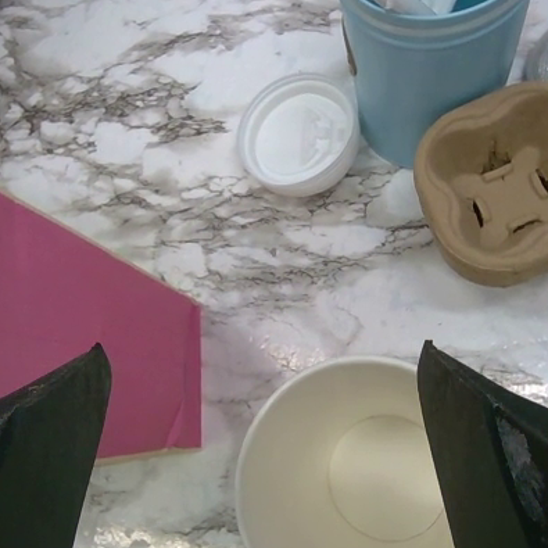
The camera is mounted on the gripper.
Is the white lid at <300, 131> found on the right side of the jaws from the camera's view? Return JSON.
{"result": true}
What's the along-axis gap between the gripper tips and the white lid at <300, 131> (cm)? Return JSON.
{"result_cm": 28}
